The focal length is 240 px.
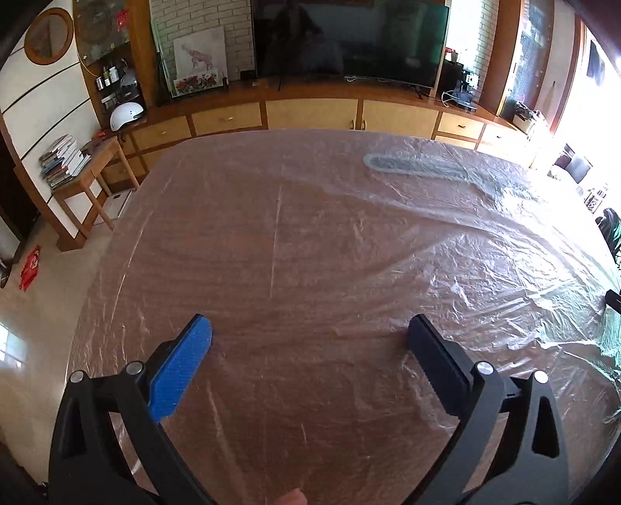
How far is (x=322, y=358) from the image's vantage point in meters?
0.101

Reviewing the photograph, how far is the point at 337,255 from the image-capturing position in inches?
5.27

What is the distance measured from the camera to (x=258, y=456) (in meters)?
0.073

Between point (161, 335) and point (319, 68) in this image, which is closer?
point (161, 335)

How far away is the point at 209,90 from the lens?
122.2 cm

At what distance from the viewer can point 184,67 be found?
1139 millimetres

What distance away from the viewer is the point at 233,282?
0.123 metres

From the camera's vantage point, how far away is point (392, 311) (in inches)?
4.49

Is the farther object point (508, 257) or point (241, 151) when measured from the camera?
point (241, 151)

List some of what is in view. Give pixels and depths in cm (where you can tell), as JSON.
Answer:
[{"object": "large brown wooden table", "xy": [295, 249], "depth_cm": 13.6}, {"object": "long wooden cabinet", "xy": [311, 113], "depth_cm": 123.6}, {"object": "big television", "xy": [349, 39]}]

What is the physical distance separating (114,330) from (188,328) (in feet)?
0.209

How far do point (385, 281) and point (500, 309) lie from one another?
83mm

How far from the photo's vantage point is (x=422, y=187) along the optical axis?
17.2cm

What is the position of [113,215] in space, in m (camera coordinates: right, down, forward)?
(-1.312, -0.262, 1.187)

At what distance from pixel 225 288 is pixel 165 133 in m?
1.562

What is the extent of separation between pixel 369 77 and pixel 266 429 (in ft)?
5.797

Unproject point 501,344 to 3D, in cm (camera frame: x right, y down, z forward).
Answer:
(11.4, 5.3, 9.7)

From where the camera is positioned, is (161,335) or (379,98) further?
(379,98)
